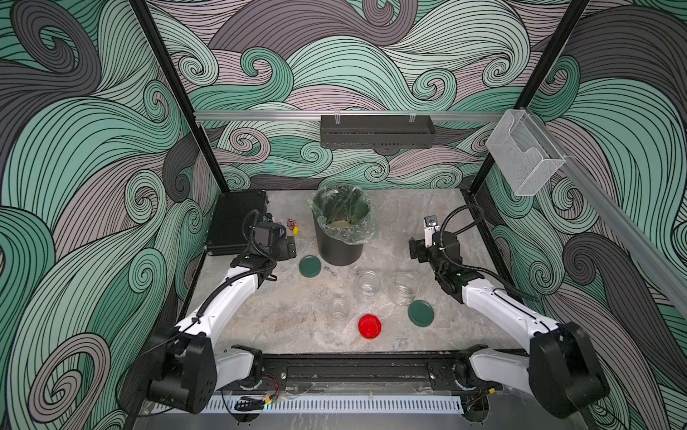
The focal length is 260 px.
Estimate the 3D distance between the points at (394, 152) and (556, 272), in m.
0.702
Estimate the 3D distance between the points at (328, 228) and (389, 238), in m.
0.377
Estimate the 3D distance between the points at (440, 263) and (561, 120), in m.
0.603
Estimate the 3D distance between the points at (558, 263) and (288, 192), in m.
1.047
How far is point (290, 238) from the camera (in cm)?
80.9
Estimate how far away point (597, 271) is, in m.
0.686
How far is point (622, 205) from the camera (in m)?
0.626
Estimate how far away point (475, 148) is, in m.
1.110
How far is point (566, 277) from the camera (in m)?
0.782
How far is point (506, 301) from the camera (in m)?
0.521
